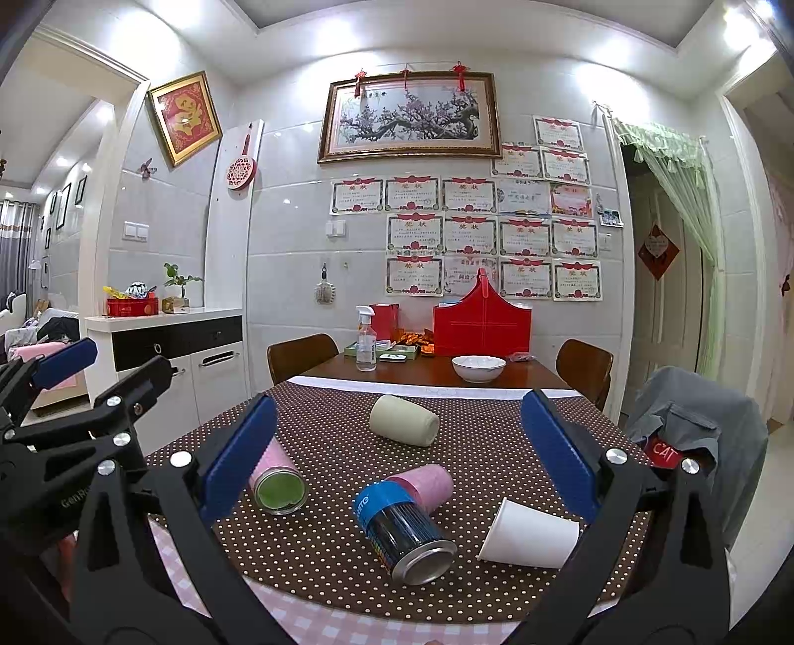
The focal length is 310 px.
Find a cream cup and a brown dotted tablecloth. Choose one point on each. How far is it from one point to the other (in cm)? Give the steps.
Cream cup: at (405, 420), depth: about 49.4 cm
Brown dotted tablecloth: at (348, 447), depth: about 48.8 cm
Offset in the image plane: about 11.1 cm
Depth offset = 49.4 - 48.8 = 0.6 cm
Distance = sqrt(offset in the image plane^2 + depth offset^2) = sqrt(11.1^2 + 0.6^2) = 11.1 cm
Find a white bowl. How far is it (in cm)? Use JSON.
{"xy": [479, 368], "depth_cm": 85.7}
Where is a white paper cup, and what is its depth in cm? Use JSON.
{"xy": [529, 534], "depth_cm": 20.7}
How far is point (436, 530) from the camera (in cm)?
22.5
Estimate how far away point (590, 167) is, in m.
1.28
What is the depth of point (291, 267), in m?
1.59
